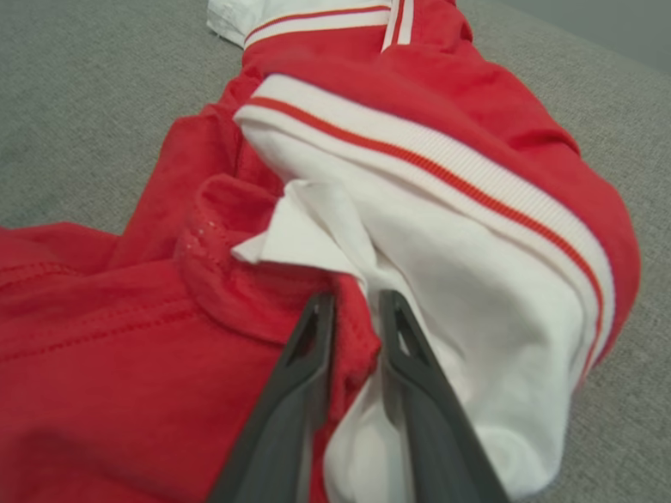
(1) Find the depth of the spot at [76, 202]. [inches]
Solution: about 7.1 in
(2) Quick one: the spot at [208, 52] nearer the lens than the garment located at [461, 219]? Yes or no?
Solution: no
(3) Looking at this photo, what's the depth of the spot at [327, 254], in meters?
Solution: about 0.092 m
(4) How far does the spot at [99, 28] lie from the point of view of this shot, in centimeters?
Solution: about 26.5 cm
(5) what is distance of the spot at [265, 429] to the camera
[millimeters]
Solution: about 60 mm
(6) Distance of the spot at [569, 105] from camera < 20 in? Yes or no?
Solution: yes
